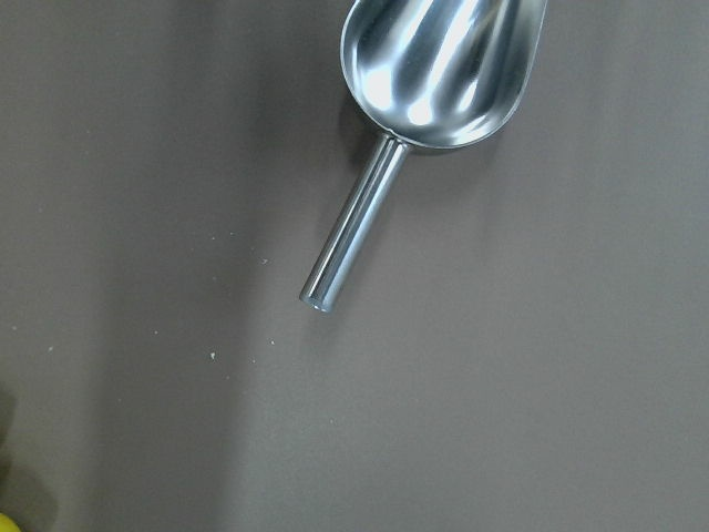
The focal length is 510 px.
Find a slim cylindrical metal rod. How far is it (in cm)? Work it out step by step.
Pixel: (346, 238)
Opposite edges: (313, 306), (397, 138)
Size in the image = sqrt((397 - 313)^2 + (306 - 138)^2) = 188 px
Real size ≈ 9.4 cm
Distance = focal length * real size / size in the image = 510 * 9.4 / 188 = 25.5 cm
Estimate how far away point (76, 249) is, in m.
0.304
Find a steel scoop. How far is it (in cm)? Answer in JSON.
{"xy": [437, 69], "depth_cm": 27.5}
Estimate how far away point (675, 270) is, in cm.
31.3
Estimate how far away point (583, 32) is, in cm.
29.9
